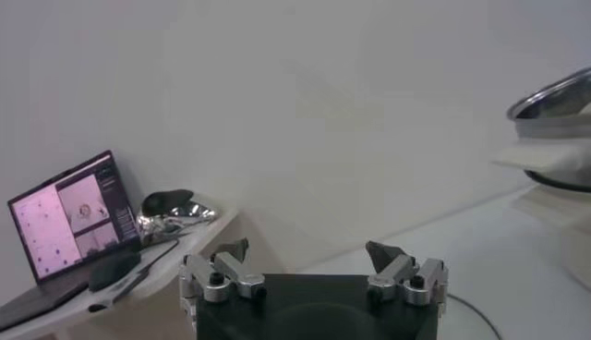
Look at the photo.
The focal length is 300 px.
Question: which of the laptop @ <65, 217> and the spot at pixel <540, 259> does the camera see from farther away
Tell me briefly.
Answer: I'd go with the laptop @ <65, 217>.

Question: Give the 3D distance separating the laptop @ <65, 217> and the spot at pixel <540, 259>. A rough figure will do. Tell me briefly.
Answer: Looks like 1075 millimeters.

Question: Quick one: depth of the spot at pixel <245, 64>? A rough figure will do. Tell me briefly.
Answer: Maybe 694 millimeters.

Question: Along the viewing direction, how far away is the spot at pixel <85, 174>? A rough figure will do. Tell me briefly.
Answer: Its depth is about 808 millimeters.

